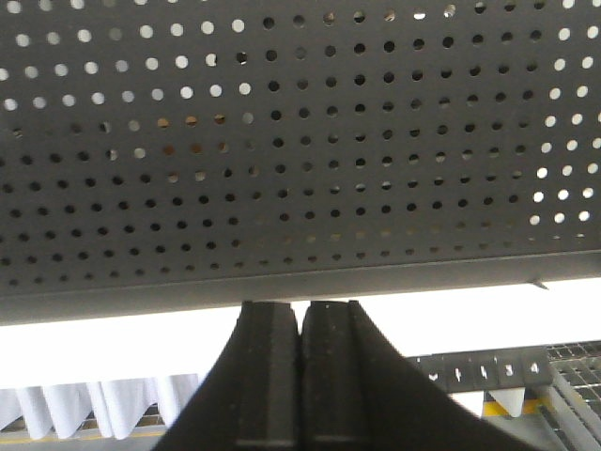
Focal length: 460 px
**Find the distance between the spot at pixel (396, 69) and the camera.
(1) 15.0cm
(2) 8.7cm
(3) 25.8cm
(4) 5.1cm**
3

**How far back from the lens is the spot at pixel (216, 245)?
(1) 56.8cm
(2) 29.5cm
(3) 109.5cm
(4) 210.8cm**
2

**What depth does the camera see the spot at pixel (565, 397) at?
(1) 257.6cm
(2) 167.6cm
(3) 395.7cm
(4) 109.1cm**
4

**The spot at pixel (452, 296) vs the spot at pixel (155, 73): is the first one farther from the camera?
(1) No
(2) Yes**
2

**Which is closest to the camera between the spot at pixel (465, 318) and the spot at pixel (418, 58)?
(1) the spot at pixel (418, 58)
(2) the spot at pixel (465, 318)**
1

